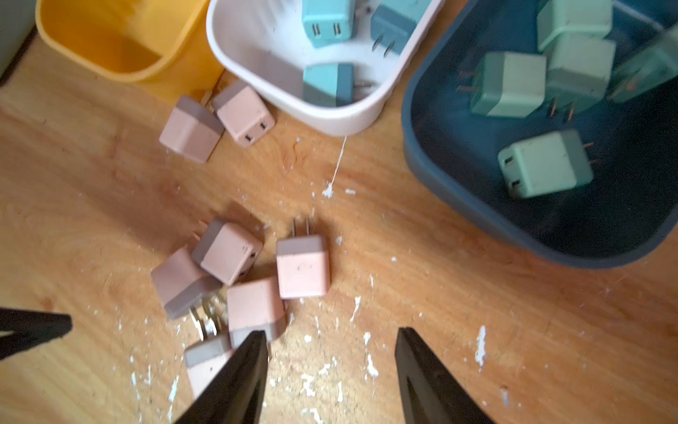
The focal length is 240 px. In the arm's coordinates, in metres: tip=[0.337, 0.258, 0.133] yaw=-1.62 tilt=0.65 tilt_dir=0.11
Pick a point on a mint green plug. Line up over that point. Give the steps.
Mint green plug: at (545, 165)
Spot straight below the gripper: (348, 293)
Error right in the image ~ 0.149 m
Error up in the image ~ 0.092 m
Image right, in the arm's axes = (cos(yaw), sin(yaw)) = (cos(-1.62), sin(-1.62)) = (-0.049, -0.999)
Image up, in the arm's axes = (-sin(yaw), cos(yaw)) = (0.999, -0.049)
Move = error right * image right + error up * image up = 0.149 * (-0.049, -0.999) + 0.092 * (0.999, -0.049) = (0.085, -0.153) m
New position = tip + move = (0.337, 0.258) + (0.085, -0.153) = (0.422, 0.105) m
Length of the move = sqrt(0.085**2 + (-0.153)**2) = 0.175 m
Lined up already (within 0.02 m)? 0.175 >= 0.02, so no
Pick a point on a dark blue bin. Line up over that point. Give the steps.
Dark blue bin: at (596, 225)
Spot straight below the gripper: (348, 293)
Error right in the image ~ 0.174 m
Error up in the image ~ 0.051 m
Image right, in the arm's axes = (cos(yaw), sin(yaw)) = (cos(-1.62), sin(-1.62)) = (-0.049, -0.999)
Image up, in the arm's axes = (-sin(yaw), cos(yaw)) = (0.999, -0.049)
Move = error right * image right + error up * image up = 0.174 * (-0.049, -0.999) + 0.051 * (0.999, -0.049) = (0.042, -0.176) m
New position = tip + move = (0.337, 0.258) + (0.042, -0.176) = (0.379, 0.082) m
Length of the move = sqrt(0.042**2 + (-0.176)**2) = 0.181 m
Lined up already (within 0.02 m)? 0.181 >= 0.02, so no
